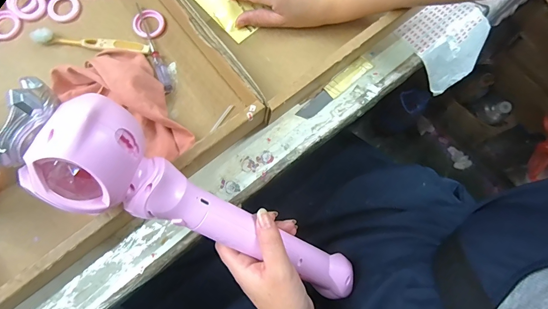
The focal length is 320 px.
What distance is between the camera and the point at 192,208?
281 mm

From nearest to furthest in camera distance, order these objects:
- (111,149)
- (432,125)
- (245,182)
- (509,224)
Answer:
(111,149) < (509,224) < (245,182) < (432,125)

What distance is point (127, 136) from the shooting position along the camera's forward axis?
236 mm

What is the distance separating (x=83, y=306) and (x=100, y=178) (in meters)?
0.190

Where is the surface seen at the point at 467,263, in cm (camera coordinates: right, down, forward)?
(14.7, 8.3, 25.6)

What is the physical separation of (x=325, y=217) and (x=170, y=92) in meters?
0.259

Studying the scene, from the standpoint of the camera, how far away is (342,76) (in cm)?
39.8

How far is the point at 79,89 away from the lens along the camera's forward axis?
1.131ft

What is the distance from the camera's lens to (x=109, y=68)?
33.4 cm

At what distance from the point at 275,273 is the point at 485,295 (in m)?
0.156

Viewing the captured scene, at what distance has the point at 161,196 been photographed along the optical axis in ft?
0.863

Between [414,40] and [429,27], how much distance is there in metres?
0.027

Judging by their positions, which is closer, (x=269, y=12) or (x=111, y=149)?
(x=111, y=149)

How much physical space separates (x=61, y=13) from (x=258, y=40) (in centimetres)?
24.4

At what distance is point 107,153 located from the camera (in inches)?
8.63

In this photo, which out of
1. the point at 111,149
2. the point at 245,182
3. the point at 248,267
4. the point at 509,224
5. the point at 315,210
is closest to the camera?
the point at 111,149

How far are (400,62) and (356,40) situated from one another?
0.304 ft

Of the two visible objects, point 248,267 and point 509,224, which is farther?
point 248,267

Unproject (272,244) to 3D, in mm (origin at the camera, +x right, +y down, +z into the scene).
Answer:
(-1, 82, 299)

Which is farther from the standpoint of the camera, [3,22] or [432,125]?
[432,125]

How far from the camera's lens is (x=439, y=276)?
26.7 cm

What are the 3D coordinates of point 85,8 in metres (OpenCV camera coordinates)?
(-0.234, -0.181, 0.388)

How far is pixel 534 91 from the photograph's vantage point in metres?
0.762
